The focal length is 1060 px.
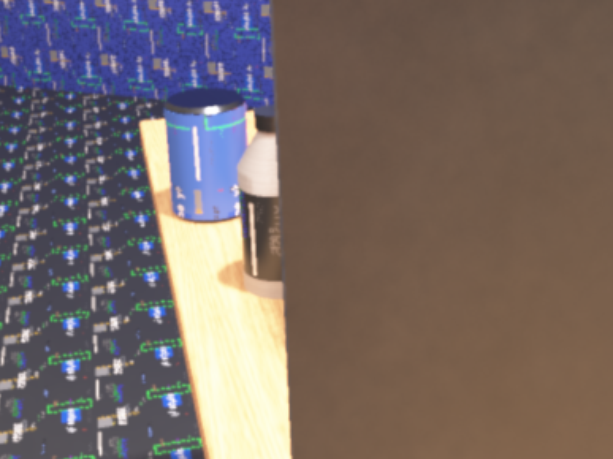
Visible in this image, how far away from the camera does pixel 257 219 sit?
80.8cm

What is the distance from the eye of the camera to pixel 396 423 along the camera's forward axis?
0.328 meters

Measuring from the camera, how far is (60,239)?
268.5cm

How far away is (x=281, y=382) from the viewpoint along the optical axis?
719mm

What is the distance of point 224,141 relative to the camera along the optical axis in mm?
944

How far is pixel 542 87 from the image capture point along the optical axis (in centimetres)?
29.2

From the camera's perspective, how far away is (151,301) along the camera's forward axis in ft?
7.724
